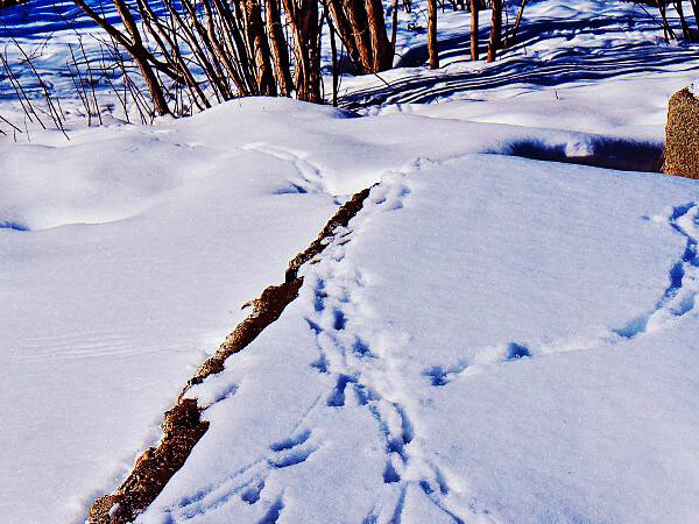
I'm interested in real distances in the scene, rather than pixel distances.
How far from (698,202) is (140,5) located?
7.38 feet

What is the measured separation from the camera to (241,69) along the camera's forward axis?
11.5 ft

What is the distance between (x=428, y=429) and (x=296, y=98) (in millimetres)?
2390

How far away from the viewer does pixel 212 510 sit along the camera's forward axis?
1113mm

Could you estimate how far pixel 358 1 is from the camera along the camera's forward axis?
13.5 feet

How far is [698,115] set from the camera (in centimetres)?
213

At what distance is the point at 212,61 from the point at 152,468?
3.06 meters

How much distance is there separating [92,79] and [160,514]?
373 centimetres

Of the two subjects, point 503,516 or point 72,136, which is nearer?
point 503,516

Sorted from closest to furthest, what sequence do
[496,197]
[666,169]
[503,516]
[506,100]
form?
[503,516] < [496,197] < [666,169] < [506,100]

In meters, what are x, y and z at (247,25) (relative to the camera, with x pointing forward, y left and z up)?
(3.38, 0.33, 0.77)

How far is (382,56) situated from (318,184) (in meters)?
2.03

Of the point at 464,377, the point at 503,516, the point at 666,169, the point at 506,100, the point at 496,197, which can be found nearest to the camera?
the point at 503,516

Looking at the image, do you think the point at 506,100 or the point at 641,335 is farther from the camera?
the point at 506,100

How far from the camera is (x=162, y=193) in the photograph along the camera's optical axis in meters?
2.44

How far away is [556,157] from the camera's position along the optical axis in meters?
2.48

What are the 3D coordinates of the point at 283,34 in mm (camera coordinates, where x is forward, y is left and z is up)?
(3372, 212, 742)

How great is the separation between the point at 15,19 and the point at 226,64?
3.19 m

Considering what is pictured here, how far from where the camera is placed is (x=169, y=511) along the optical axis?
1.12m

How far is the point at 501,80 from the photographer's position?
3.76 metres

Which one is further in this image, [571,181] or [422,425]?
[571,181]

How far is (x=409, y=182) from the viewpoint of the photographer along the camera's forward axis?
190 cm

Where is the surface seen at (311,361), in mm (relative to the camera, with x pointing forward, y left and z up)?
(1348, 47, -127)
